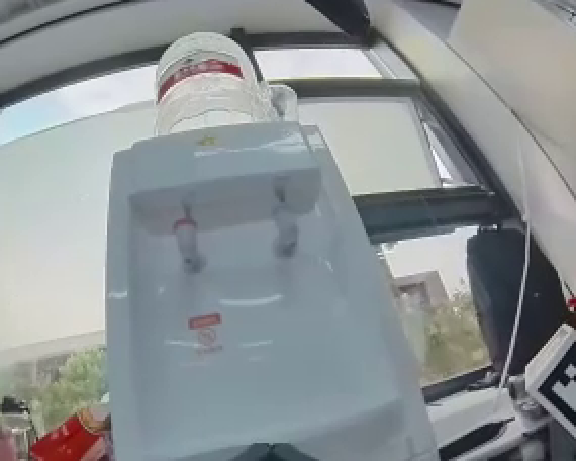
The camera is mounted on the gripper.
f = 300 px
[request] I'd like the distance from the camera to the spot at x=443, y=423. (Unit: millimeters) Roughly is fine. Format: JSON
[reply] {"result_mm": 458}
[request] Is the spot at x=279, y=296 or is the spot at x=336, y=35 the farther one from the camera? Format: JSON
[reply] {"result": "spot at x=336, y=35"}
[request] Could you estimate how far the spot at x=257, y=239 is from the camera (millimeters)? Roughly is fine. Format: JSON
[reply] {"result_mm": 349}
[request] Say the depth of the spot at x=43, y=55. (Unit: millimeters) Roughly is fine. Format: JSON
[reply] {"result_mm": 1495}
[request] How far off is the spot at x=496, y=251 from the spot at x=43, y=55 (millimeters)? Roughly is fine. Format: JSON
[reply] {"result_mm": 2526}
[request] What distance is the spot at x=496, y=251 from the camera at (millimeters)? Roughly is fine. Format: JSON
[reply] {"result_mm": 900}
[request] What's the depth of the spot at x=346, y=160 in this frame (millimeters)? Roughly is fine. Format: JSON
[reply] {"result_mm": 1391}
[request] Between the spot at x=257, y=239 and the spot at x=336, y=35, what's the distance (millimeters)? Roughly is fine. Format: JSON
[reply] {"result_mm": 2129}
